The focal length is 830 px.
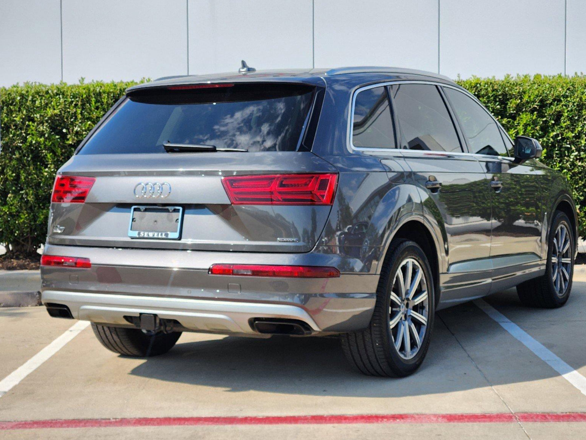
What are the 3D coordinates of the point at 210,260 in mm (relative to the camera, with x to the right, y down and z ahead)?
(-434, 210, 4369)

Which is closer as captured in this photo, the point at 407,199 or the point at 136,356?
the point at 407,199

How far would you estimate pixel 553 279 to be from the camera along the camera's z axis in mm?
7425

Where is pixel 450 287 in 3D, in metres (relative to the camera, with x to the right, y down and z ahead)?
(1.06, 0.45, 5.62)

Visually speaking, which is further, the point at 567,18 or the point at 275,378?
the point at 567,18

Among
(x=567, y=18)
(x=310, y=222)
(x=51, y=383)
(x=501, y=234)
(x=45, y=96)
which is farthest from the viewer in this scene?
(x=567, y=18)

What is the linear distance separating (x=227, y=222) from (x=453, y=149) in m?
2.13

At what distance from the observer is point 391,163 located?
4.92 metres

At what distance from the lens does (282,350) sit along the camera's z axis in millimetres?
5951

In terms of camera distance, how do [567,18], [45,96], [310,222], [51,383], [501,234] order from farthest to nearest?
[567,18]
[45,96]
[501,234]
[51,383]
[310,222]

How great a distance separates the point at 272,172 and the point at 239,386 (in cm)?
144

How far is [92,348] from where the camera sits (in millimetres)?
6254

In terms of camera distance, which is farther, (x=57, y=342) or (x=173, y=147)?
(x=57, y=342)

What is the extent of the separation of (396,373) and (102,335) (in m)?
2.04

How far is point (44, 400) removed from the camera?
4789mm

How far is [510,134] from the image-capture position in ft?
32.6

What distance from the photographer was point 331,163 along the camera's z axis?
14.5ft

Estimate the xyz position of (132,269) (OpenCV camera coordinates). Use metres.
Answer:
(-0.87, 0.27, 4.54)

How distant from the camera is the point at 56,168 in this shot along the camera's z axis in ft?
32.0

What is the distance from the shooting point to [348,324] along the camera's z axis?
4527mm

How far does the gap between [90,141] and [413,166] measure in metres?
1.97

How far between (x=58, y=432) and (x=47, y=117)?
20.3ft

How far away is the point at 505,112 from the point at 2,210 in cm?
605
